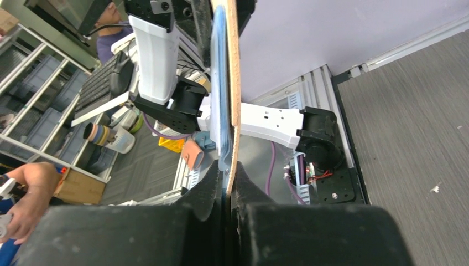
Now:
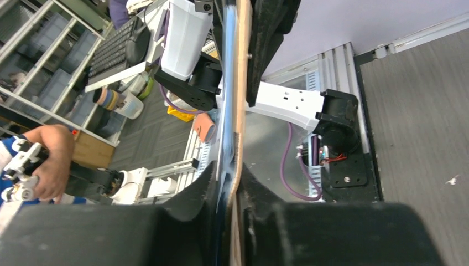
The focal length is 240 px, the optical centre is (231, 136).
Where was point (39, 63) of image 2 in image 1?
[30, 103]
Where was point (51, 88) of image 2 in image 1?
[41, 127]
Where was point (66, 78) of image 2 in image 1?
[56, 116]
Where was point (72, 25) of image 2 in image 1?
[64, 65]
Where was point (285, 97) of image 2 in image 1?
[266, 116]
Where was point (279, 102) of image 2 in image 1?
[260, 122]
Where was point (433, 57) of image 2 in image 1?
[403, 73]
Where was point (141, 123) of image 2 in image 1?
[133, 157]
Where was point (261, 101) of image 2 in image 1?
[244, 121]
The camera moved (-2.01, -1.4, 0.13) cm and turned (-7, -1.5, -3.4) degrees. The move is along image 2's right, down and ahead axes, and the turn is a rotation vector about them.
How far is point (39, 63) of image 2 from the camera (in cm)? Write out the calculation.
Same point in image 1: (30, 103)
Lens distortion: small
Corrected for the turn = (30, 103) rotated by (7, 1.5, 3.4) degrees = (38, 62)
Shift in x = 38 - 39 = -1 px, too small to triangulate
Depth by eye ≈ 302.8 cm
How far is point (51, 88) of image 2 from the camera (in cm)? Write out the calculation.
Same point in image 1: (41, 127)
Lens distortion: small
Corrected for the turn = (41, 127) rotated by (7, 1.5, 3.4) degrees = (50, 87)
Shift in x = 50 - 51 = -1 px, too small to triangulate
Depth by eye ≈ 309.6 cm
